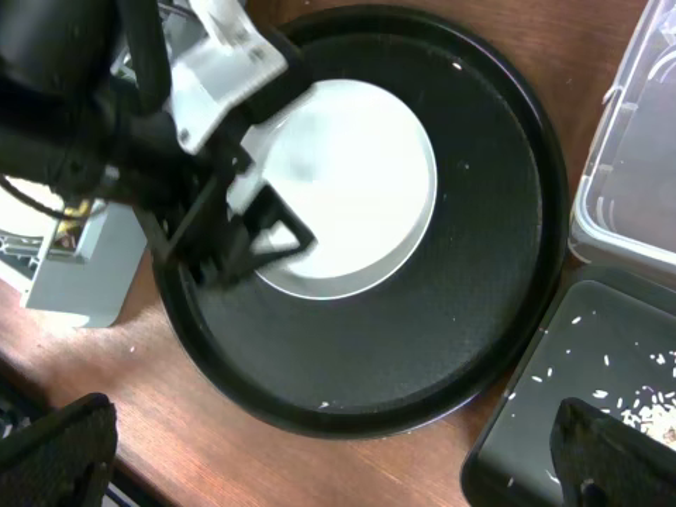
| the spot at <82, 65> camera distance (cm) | 16.8 |
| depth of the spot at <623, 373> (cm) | 31.9 |
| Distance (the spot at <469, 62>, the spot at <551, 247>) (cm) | 16.2 |
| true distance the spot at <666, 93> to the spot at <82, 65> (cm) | 37.0 |
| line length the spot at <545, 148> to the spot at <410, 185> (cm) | 10.4 |
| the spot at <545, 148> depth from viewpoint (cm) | 33.9 |
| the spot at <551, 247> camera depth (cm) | 33.6 |
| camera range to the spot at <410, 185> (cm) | 37.9 |
